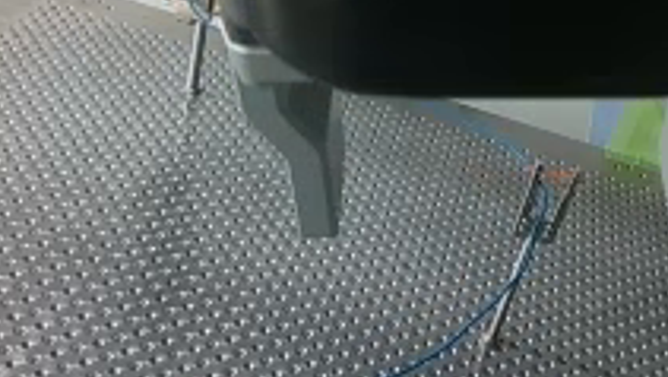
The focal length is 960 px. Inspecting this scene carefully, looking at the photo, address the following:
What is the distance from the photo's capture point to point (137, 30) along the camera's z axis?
42.30 inches

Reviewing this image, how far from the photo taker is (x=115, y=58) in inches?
39.73

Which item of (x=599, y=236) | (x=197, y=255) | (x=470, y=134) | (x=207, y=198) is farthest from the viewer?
(x=470, y=134)

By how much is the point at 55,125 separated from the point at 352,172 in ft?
0.887

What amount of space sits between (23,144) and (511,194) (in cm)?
45.4

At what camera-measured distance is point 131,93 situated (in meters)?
0.961

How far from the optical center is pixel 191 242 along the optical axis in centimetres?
79.0

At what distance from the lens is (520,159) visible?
1.023 metres

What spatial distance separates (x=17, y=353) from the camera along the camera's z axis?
65.6cm

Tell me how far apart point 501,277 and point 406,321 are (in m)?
0.120

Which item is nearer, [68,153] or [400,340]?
[400,340]

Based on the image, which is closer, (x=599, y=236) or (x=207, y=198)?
(x=207, y=198)

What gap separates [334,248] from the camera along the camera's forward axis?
821 mm

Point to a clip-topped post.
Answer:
(523, 255)

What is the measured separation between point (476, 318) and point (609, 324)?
0.457ft

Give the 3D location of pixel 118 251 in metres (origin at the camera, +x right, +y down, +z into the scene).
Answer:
(-0.164, 0.049, 0.762)

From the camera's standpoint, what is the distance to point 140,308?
71.4cm

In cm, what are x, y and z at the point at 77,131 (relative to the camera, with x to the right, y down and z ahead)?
(-22.6, -5.1, 88.5)
